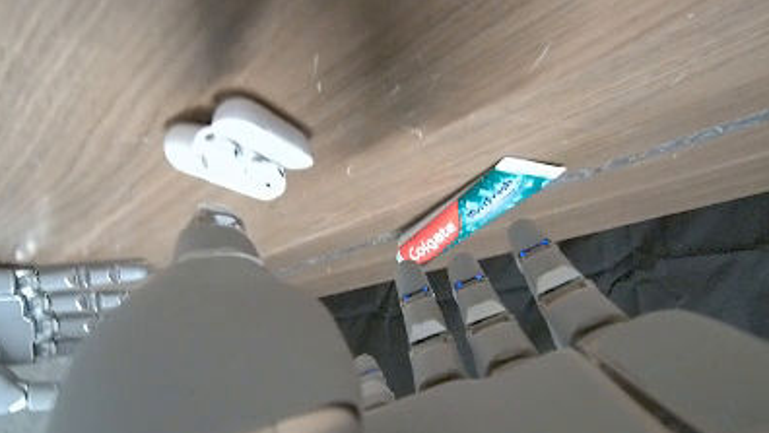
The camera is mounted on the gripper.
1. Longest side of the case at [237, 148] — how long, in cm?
6.7
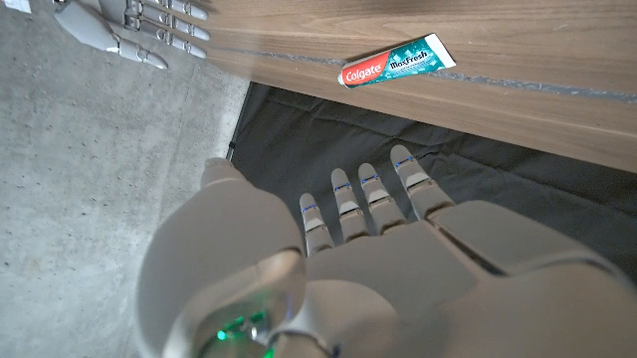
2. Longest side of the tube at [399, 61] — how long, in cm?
16.0
